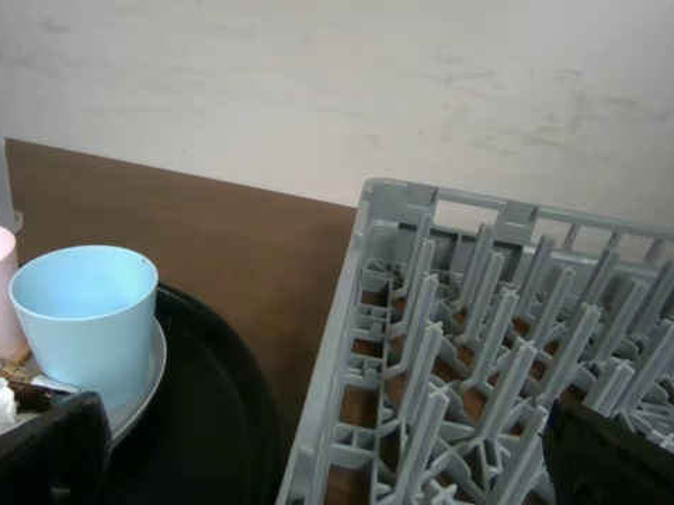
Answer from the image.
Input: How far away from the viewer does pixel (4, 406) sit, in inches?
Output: 8.7in.
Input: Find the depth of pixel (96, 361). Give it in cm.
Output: 24.6cm.
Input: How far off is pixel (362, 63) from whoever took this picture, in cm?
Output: 55.0cm.
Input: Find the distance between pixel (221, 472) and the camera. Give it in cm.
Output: 25.9cm.
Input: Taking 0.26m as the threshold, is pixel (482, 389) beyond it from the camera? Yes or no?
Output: Yes.
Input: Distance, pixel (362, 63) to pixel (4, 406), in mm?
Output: 490mm.
